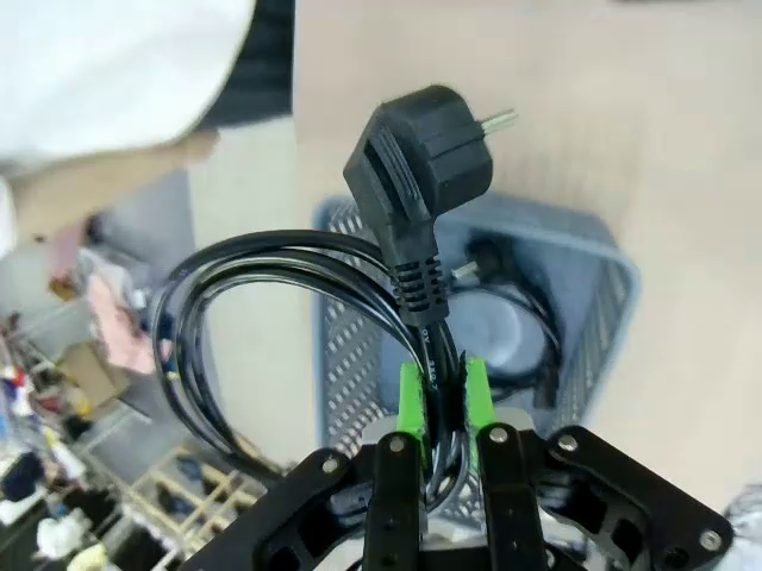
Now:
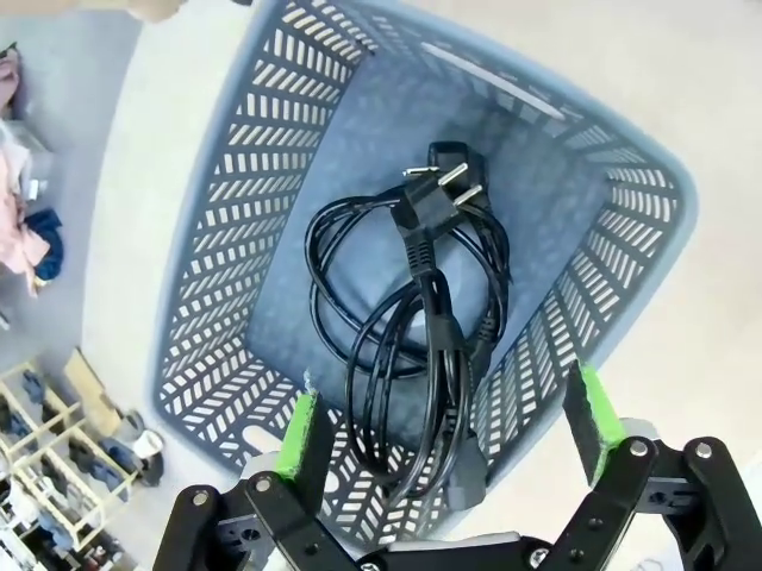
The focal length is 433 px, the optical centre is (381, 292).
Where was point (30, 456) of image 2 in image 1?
[199, 528]
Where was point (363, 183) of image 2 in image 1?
hidden
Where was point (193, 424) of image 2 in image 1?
hidden
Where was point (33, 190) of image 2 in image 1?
[140, 299]
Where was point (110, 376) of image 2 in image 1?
[261, 439]
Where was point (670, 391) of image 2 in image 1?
[708, 360]
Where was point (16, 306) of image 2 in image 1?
[152, 401]
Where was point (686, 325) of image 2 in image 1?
[704, 307]
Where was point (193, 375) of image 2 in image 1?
[350, 441]
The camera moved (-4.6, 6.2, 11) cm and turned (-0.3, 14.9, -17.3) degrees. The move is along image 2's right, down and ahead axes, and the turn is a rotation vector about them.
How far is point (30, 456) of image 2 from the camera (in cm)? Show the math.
Match in image 1: (199, 528)
Lens distortion: too large to triangulate
Depth: about 185.3 cm
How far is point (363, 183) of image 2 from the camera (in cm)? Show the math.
Match in image 1: hidden, so can't triangulate
Depth: about 31.3 cm
